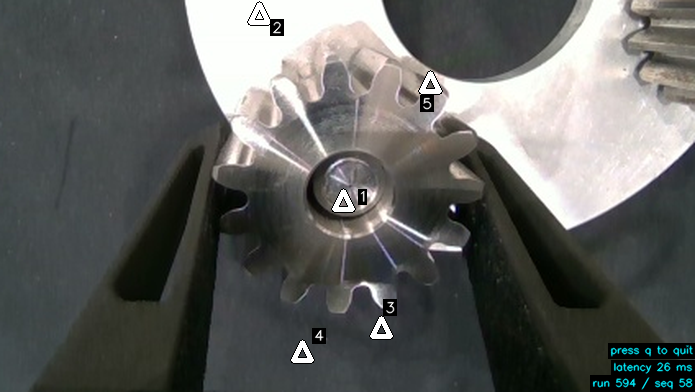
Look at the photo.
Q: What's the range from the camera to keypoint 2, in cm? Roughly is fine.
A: Roughly 12cm
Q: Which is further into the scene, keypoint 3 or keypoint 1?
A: Keypoint 3
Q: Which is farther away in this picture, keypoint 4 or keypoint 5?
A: Keypoint 4
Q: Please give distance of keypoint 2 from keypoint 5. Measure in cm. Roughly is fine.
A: Roughly 4cm
